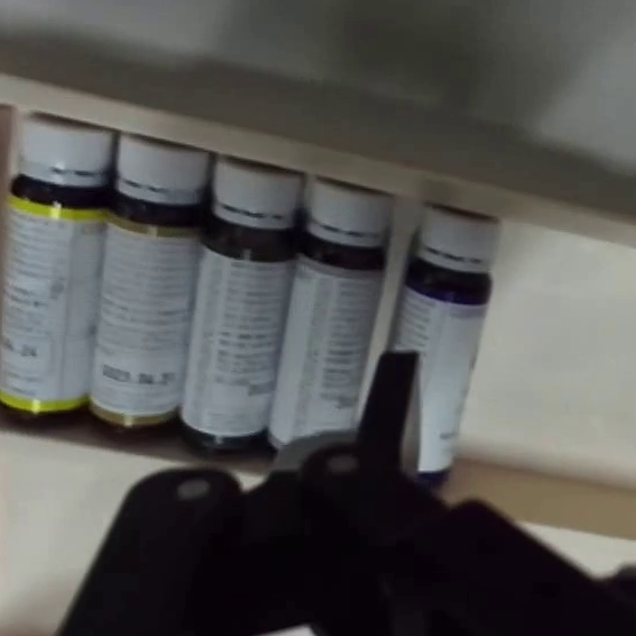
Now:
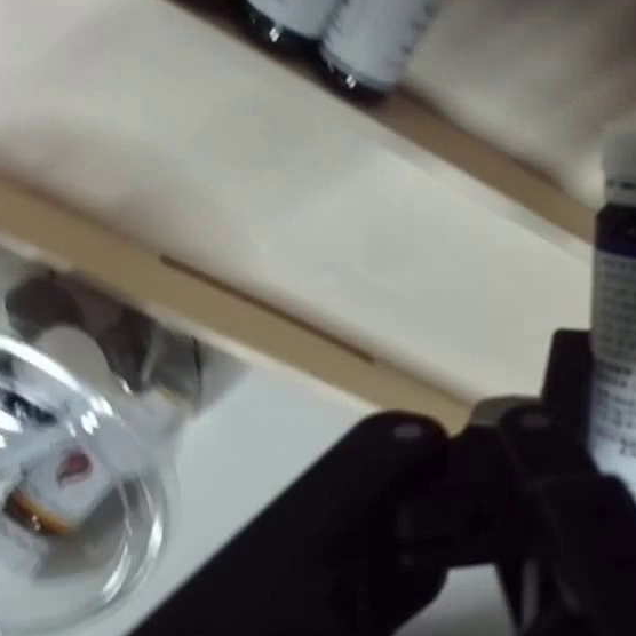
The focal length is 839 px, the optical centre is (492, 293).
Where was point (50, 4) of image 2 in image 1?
[69, 491]
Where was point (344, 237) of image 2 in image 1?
hidden
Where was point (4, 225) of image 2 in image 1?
out of view
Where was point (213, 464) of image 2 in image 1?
out of view
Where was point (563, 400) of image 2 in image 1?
on the gripper
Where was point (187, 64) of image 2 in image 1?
hidden
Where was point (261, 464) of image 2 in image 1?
out of view
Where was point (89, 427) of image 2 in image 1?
out of view
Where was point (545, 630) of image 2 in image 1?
on the gripper
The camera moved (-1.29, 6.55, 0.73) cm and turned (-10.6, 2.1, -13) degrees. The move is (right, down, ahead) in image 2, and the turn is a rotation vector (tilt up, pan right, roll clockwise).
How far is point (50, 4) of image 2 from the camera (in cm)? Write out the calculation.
In image 1: (69, 491)
Lens distortion: small
Without the rotation = (69, 491) rotated by (10.6, -2.1, 13) degrees = (20, 233)
Disparity in y = 233 - 4 = 229 px
Pixels from centre = 233 - 293 = -60 px
Depth = (focal length · move down - pixels from centre · move ahead) / disparity = (839 · 6.55 - (-60) · 0.73) / 229 = (5495.45 - (-43.8)) / 229 = 5539.25 / 229 = 24.2 cm
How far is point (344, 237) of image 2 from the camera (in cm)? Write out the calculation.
In image 1: hidden, so can't triangulate
Depth by eye ≈ 28.0 cm
